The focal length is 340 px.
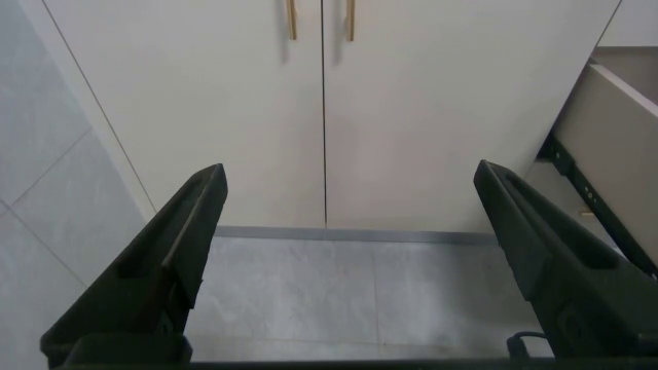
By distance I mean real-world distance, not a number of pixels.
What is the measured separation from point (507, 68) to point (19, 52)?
760 mm

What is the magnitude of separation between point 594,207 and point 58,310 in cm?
92.1

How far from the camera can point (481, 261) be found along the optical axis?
91.0 centimetres

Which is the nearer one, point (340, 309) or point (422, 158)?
point (422, 158)

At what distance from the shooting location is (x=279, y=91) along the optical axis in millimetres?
593

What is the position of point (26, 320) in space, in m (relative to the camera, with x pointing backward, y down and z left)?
(-0.521, 0.210, 0.473)

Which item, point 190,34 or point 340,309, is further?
point 340,309

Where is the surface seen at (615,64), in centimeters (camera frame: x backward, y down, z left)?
(-54.0, -20.2, -47.4)

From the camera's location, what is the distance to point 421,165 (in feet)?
2.295

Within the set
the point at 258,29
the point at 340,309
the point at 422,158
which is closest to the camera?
the point at 258,29

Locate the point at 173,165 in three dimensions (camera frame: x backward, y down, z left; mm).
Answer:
(-717, -47, 329)

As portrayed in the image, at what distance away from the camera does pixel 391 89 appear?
0.582 meters

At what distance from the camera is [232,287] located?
86.8 cm

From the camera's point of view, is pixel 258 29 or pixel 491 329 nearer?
pixel 258 29

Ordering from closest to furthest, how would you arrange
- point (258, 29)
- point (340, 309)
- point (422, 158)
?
point (258, 29)
point (422, 158)
point (340, 309)

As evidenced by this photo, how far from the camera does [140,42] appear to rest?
1.759 ft

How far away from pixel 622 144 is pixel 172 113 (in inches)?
29.17

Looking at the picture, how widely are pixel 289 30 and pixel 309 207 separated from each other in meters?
0.416

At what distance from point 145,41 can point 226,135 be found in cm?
20.5

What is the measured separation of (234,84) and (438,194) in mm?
488

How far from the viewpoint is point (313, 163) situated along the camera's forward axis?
706 mm

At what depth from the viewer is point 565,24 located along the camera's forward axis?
1.618 feet

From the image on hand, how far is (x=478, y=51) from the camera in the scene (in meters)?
0.528
